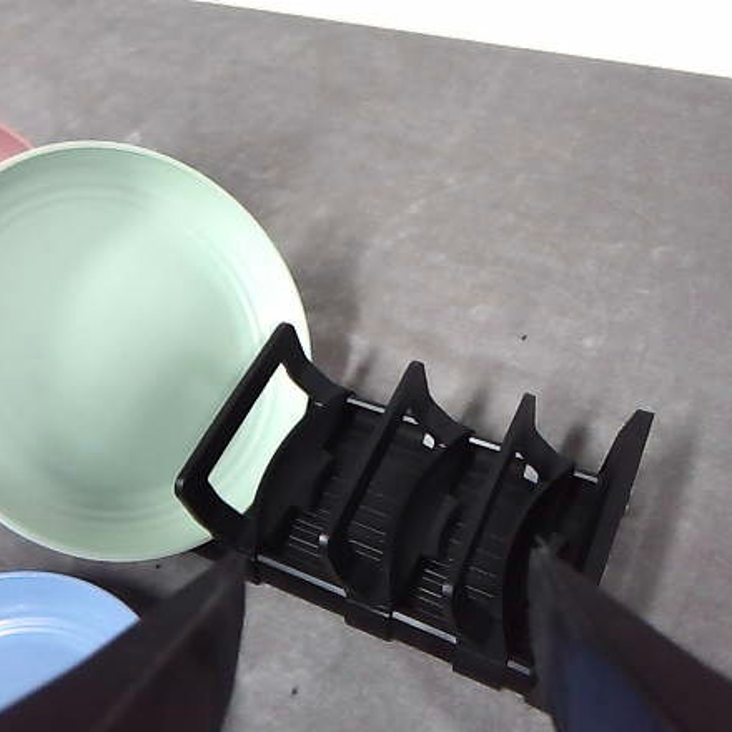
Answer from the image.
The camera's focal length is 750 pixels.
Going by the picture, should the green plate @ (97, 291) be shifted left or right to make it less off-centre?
Right.

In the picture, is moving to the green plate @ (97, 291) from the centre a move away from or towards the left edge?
Towards.

